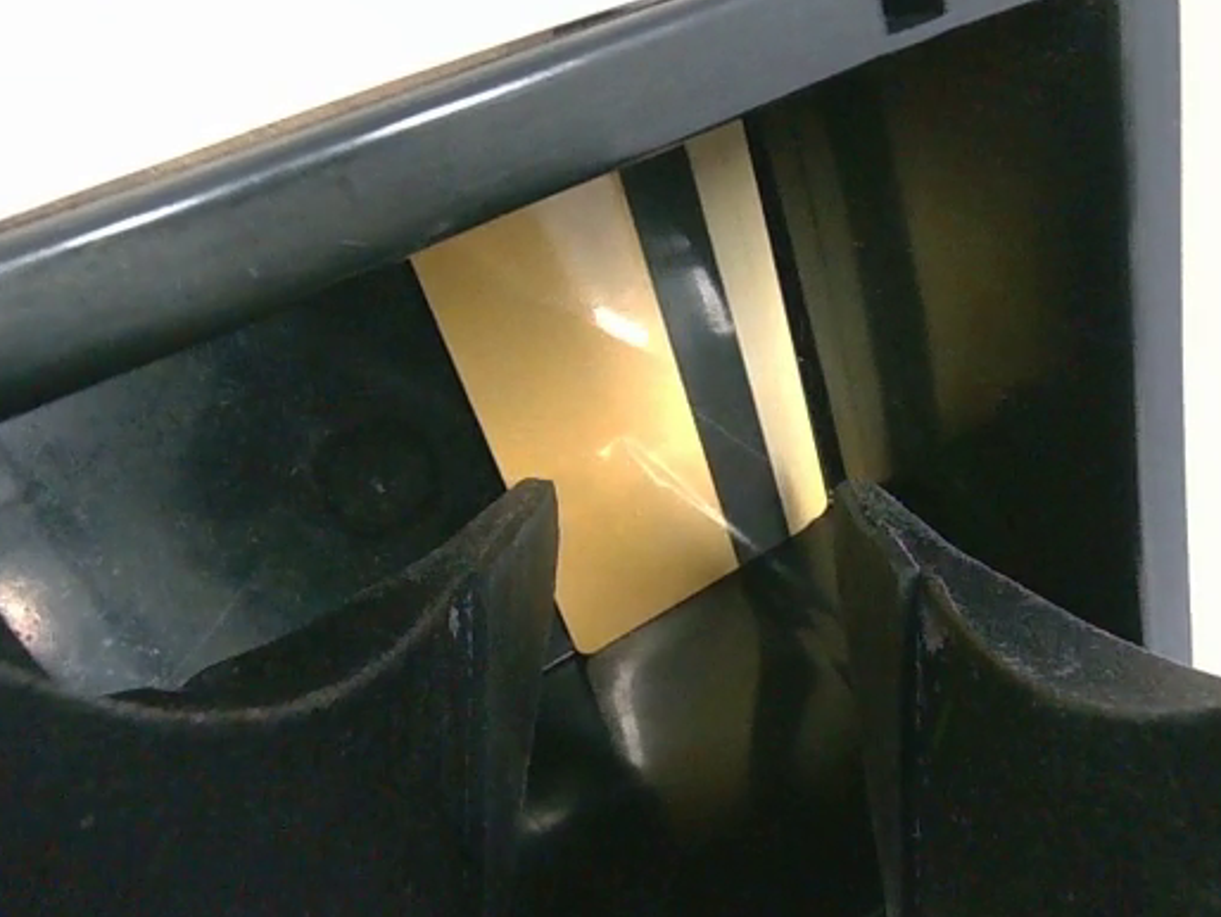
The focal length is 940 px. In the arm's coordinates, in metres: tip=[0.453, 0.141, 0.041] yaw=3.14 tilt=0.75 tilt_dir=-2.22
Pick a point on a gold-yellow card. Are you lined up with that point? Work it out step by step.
Gold-yellow card: at (616, 409)
Spot straight below the gripper: (637, 453)
Offset right in the picture ≈ -0.004 m
Offset up in the picture ≈ 0.009 m
Picture right, in the arm's axes = (cos(yaw), sin(yaw)) = (cos(3.14), sin(3.14)) = (-1.000, 0.002)
Picture up, in the arm's axes = (-sin(yaw), cos(yaw)) = (-0.002, -1.000)
Move = offset right × picture right + offset up × picture up = -0.004 × (-1.000, 0.002) + 0.009 × (-0.002, -1.000) = (0.004, -0.009) m
Goal = tip + move = (0.453, 0.141) + (0.004, -0.009) = (0.457, 0.132) m
Distance to move = √(0.004² + (-0.009)²) = 0.010 m
Lined up (within 0.02 m)? 0.010 < 0.02, so yes
